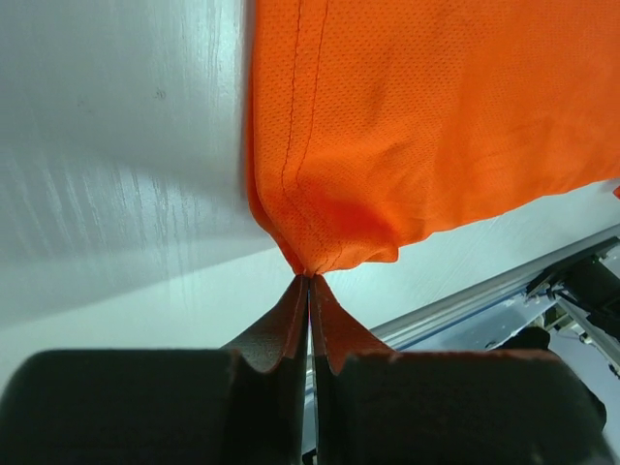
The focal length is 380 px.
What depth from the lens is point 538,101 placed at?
166mm

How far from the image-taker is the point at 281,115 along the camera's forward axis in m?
0.108

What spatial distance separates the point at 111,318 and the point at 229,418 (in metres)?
0.135

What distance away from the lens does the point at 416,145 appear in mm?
139

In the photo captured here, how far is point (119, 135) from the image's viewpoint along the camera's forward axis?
9.3 cm

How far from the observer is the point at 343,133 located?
0.121 metres

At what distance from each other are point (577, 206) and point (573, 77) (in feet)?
0.772

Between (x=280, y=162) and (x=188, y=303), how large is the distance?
8.0 cm

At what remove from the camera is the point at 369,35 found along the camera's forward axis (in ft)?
0.331

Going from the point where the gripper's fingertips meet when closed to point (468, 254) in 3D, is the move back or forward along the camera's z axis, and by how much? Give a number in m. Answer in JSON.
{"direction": "forward", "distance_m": 0.151}

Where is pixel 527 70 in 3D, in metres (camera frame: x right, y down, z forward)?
(0.091, -0.069, 0.146)

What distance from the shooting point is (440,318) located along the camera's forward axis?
41.6cm

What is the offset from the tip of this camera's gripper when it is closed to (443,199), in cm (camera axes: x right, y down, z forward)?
(7.0, -3.8, 2.8)

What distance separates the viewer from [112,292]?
0.136 metres

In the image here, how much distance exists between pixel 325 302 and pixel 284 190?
0.144ft

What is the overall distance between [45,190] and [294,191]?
0.073 metres

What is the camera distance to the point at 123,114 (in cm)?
9.0

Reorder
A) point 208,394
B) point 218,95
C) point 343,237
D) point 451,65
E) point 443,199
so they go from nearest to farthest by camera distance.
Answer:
point 208,394
point 218,95
point 451,65
point 343,237
point 443,199

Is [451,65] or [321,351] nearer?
[321,351]

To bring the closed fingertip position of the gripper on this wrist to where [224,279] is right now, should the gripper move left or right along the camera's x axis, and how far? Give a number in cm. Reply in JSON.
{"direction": "left", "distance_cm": 3.1}

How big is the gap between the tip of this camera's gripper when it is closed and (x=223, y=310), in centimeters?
5.1

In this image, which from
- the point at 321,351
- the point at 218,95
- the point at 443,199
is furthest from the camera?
the point at 443,199

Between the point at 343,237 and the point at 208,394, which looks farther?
the point at 343,237

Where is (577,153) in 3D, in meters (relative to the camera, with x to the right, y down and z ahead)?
(0.170, -0.055, 0.223)

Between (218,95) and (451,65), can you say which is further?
(451,65)

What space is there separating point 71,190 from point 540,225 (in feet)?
1.198

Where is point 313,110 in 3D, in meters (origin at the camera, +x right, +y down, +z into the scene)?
(0.004, -0.039, 0.112)
